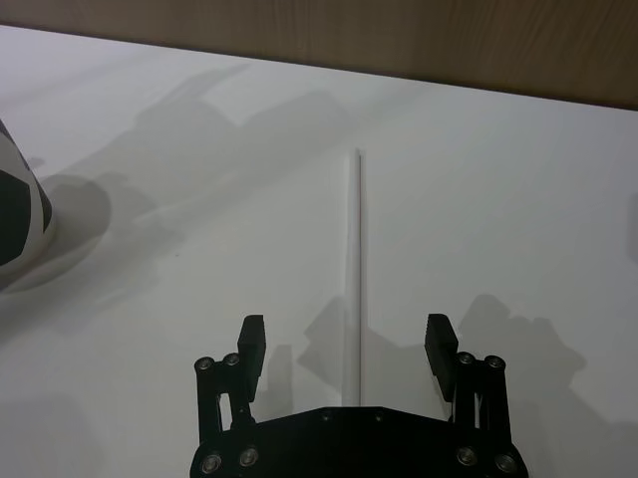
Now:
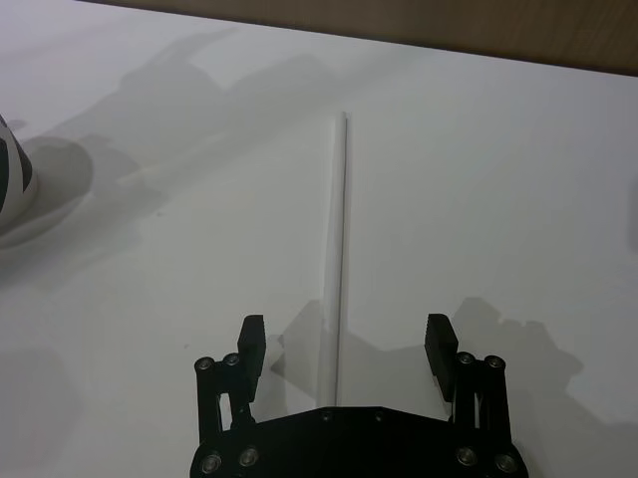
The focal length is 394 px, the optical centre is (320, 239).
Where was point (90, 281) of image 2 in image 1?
[109, 324]
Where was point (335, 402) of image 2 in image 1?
hidden
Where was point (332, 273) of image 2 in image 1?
[352, 314]
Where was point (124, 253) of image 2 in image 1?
[143, 294]
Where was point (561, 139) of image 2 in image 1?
[574, 175]
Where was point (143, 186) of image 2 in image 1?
[160, 225]
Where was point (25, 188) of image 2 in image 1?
[45, 228]
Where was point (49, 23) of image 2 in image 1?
[67, 61]
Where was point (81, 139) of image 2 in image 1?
[99, 177]
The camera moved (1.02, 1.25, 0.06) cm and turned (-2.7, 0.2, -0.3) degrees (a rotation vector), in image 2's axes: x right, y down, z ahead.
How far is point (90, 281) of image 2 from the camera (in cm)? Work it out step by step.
Same point in image 1: (109, 324)
Lens distortion: small
Corrected for the turn = (109, 324) rotated by (2.7, -0.2, 0.3) degrees = (109, 304)
Disparity in y = 304 − 281 = 23 px
Pixels from centre = 304 − 239 = 65 px
Depth = (focal length × move down − pixels from centre × move ahead) ÷ disparity = (394 × 1.25 − 65 × 0.06) ÷ 23 = (492.5 − 3.9) ÷ 23 = 488.6 ÷ 23 = 21.2 cm
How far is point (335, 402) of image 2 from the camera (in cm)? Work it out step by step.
Same point in image 1: hidden, so can't triangulate
Depth ≈ 17.8 cm
